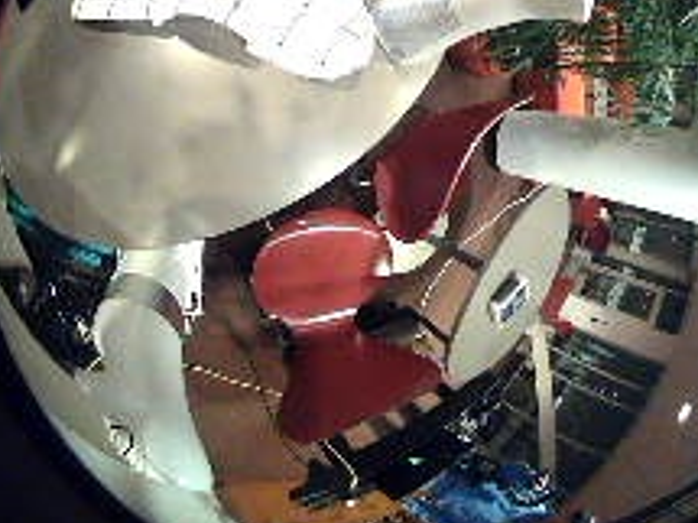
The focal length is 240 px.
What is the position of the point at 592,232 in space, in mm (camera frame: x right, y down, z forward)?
(2862, -82, 2060)

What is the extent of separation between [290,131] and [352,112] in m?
0.086

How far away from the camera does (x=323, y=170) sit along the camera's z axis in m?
0.310

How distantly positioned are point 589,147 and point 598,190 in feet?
0.719

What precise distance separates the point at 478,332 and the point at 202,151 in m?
0.972

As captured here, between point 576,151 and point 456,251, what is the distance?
0.866 meters

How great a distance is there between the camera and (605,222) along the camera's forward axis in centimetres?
188.7

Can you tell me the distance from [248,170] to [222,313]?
1.307m

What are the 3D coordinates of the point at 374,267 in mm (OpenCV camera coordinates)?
(98, 27, 981)

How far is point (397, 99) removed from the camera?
293 mm

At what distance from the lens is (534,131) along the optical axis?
3.214 ft

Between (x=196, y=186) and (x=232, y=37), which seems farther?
(x=196, y=186)

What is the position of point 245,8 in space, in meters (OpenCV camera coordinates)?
(-0.133, -0.236, 0.161)

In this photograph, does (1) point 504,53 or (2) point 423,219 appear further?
(1) point 504,53

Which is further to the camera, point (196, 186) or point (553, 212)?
point (553, 212)

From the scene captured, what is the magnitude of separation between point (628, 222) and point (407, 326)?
3287 millimetres

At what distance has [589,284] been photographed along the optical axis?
8.313 feet

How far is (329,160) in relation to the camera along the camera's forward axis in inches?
12.08

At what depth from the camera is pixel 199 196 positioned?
27.0 centimetres

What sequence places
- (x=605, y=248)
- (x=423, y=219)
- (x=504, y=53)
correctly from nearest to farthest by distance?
1. (x=423, y=219)
2. (x=504, y=53)
3. (x=605, y=248)

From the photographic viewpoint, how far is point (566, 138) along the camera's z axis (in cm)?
79.2

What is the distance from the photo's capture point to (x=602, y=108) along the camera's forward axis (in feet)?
4.108

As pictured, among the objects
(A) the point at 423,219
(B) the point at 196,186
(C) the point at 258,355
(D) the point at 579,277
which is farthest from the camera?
(D) the point at 579,277
